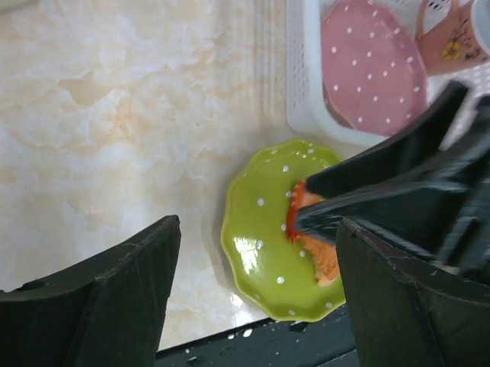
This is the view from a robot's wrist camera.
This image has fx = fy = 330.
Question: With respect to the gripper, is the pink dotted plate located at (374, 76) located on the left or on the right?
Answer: right

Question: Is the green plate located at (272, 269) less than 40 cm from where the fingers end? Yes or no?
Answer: yes

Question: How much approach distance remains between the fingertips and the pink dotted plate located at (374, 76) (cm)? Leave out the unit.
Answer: 31.1

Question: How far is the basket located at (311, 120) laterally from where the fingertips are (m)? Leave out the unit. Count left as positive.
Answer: -0.049

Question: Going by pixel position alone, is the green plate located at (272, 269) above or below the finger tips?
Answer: below

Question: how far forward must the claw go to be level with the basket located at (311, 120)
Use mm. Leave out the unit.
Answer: 149

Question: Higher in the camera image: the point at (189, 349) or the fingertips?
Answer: the fingertips

